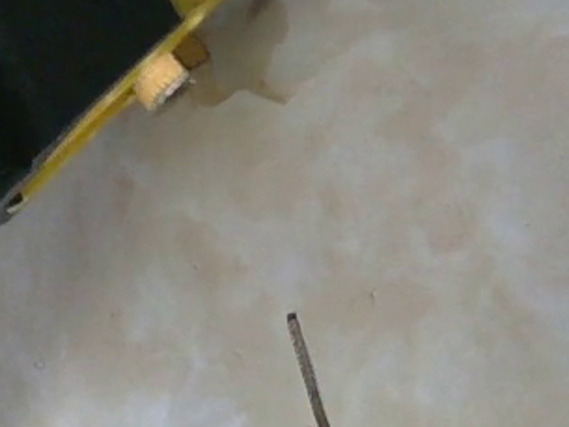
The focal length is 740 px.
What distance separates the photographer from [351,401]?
14.7 centimetres

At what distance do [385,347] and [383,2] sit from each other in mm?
70

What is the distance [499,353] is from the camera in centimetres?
12.3

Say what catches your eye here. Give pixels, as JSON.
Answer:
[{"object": "key", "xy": [312, 399]}]

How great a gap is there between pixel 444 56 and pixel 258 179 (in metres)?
0.056

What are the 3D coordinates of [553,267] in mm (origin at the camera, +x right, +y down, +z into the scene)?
(44, 9, 117)

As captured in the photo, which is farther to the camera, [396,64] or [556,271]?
[396,64]

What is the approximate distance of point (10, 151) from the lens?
12.2cm

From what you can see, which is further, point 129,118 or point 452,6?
point 129,118

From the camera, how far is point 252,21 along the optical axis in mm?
181

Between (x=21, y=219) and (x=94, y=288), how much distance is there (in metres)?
0.058

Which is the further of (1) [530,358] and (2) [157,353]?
(2) [157,353]

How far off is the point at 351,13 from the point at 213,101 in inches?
1.90

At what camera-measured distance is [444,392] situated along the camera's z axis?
131mm

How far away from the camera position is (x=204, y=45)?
0.189 meters

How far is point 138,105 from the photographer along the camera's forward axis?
215 millimetres

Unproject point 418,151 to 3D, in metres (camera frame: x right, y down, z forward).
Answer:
(0.026, -0.012, 0.140)

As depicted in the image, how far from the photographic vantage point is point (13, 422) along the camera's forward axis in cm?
25.7
